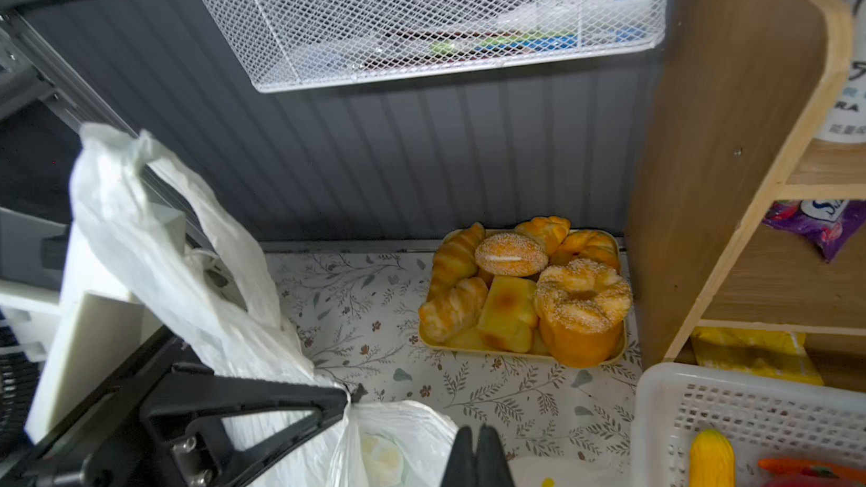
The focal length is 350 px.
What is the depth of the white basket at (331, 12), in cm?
29.5
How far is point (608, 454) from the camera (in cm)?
41.7
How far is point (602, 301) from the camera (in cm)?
43.5
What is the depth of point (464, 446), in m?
0.08
